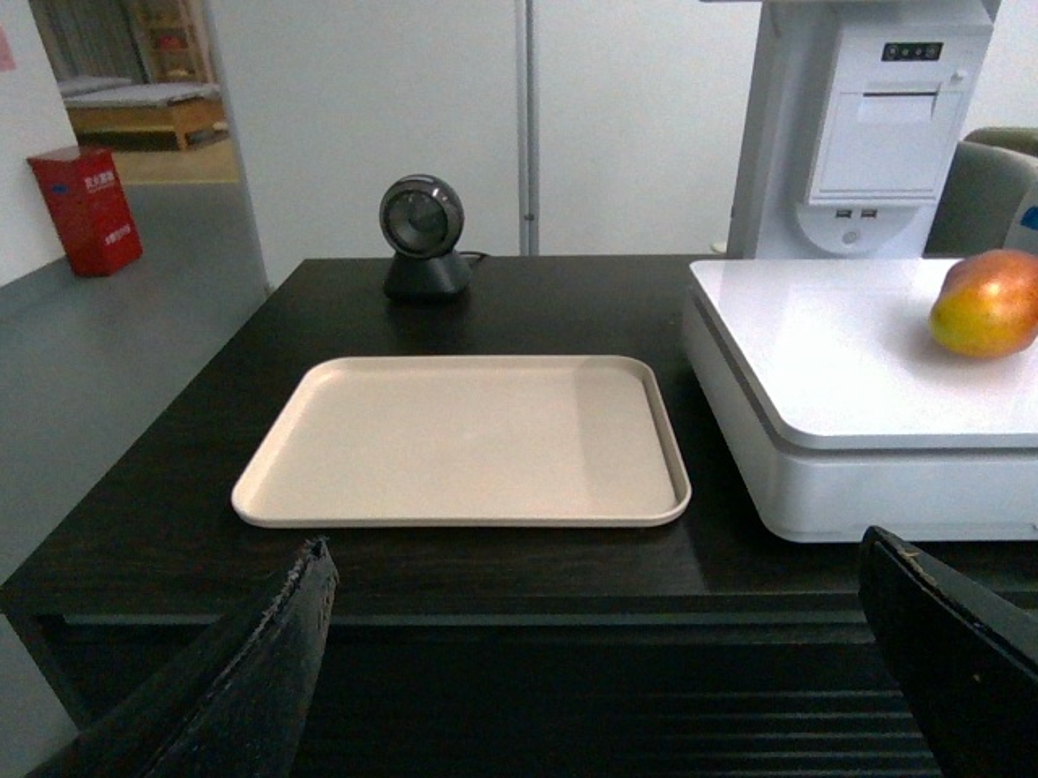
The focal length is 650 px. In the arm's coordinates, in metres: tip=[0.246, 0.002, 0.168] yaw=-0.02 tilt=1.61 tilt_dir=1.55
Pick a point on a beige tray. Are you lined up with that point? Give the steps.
Beige tray: pixel (394, 441)
Spot straight below the gripper: below the image
Offset right in the image ≈ -0.112 m
Offset up in the image ≈ 0.348 m
Image right, in the arm's axes = (cos(yaw), sin(yaw)) = (cos(-0.02), sin(-0.02)) = (1.000, -0.020)
Image up, in the arm's axes = (-sin(yaw), cos(yaw)) = (0.020, 1.000)
Move = offset right × image right + offset up × image up = -0.112 × (1.000, -0.020) + 0.348 × (0.020, 1.000) = (-0.105, 0.350) m
New position = tip + move = (0.246, 0.002) + (-0.105, 0.350) = (0.141, 0.352) m
Distance to move = √((-0.105)² + 0.350²) = 0.365 m
Lined up (within 0.02 m)? 0.365 ≥ 0.02, so no
